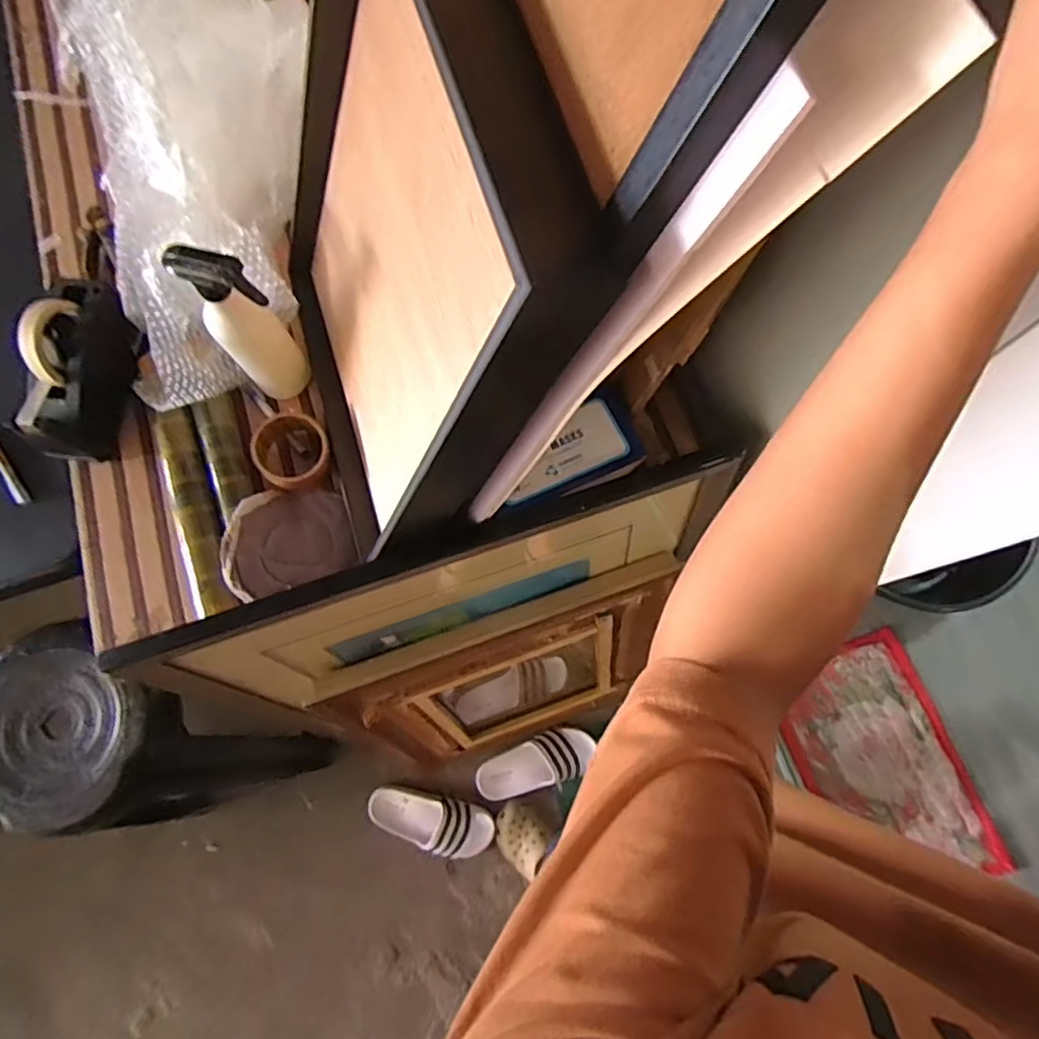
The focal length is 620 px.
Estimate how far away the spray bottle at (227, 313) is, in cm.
68.0
